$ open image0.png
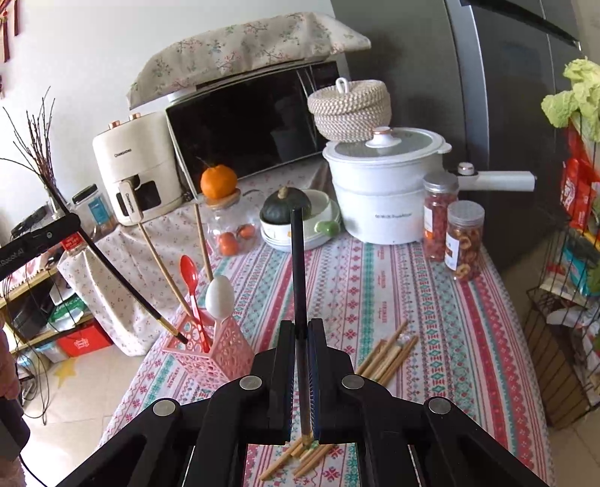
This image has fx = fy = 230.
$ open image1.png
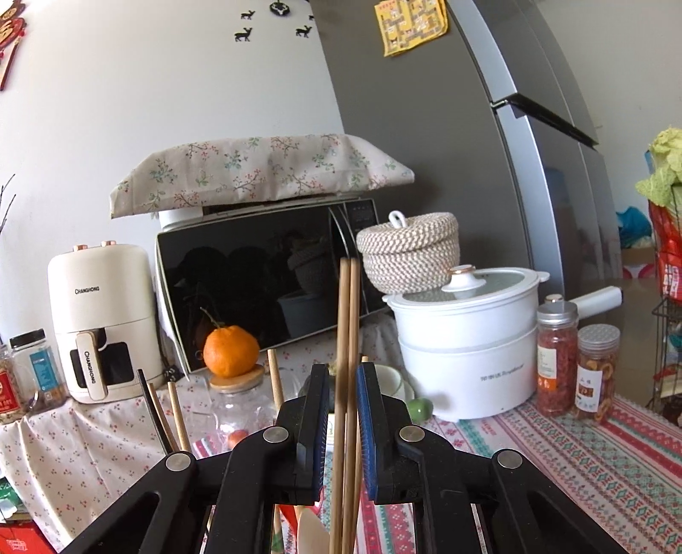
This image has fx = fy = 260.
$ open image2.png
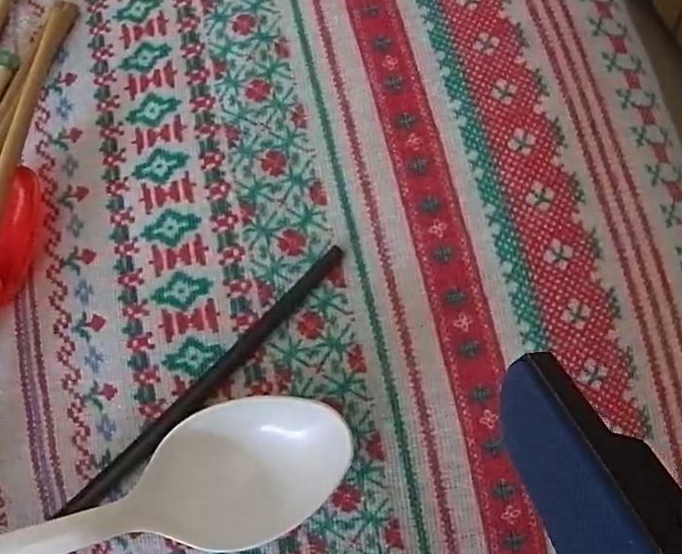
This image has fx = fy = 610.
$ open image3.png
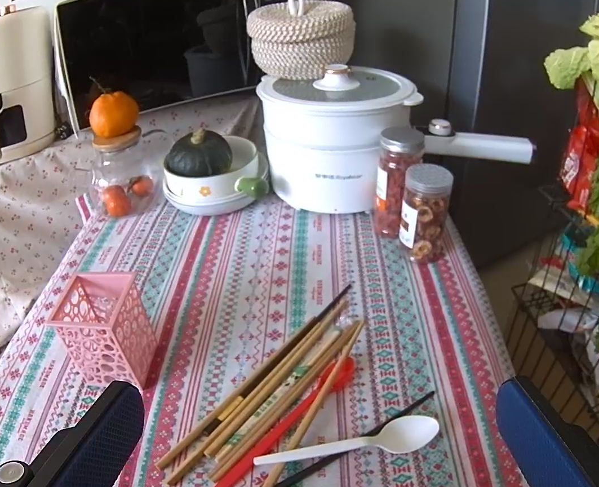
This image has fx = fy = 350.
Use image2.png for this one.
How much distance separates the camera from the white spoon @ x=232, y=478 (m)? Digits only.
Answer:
0.174
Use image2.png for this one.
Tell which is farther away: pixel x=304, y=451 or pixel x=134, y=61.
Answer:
pixel x=134, y=61
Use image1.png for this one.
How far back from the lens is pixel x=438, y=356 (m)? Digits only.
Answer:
0.387
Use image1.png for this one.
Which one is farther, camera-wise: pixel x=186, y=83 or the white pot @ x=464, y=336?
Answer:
pixel x=186, y=83
